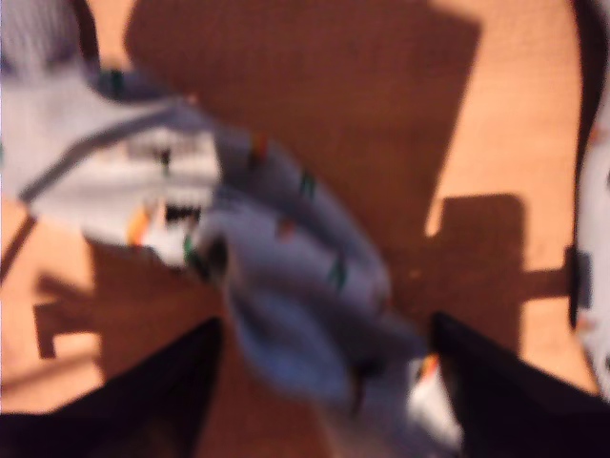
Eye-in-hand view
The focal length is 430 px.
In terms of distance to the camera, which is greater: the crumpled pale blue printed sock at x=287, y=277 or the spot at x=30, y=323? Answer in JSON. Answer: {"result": "spot at x=30, y=323"}
